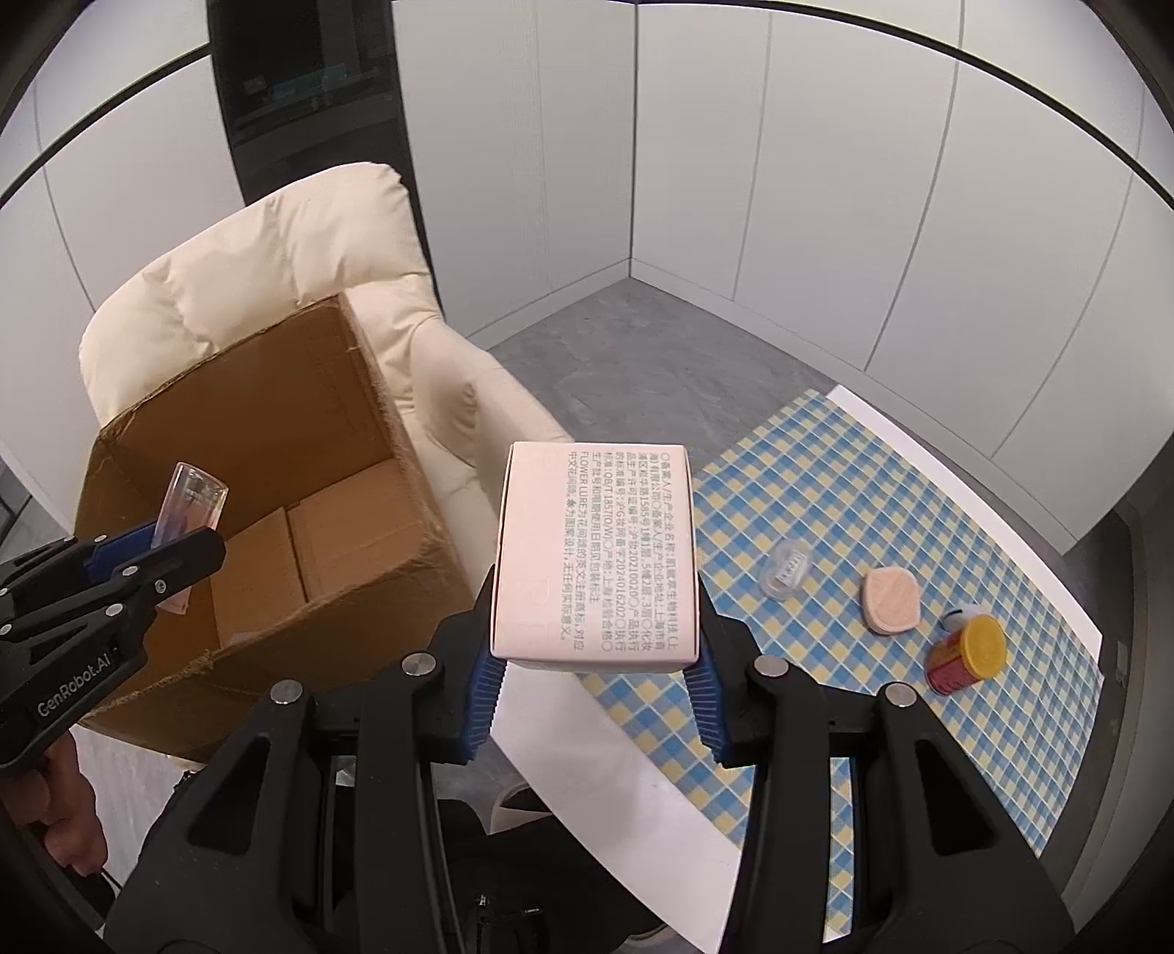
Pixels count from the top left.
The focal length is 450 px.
Q1. depth of the box seen at (596, 574)
A1. Its depth is about 9.1 cm.

Q2. the box seen at (596, 574), width
A2. Around 4.2 cm across.

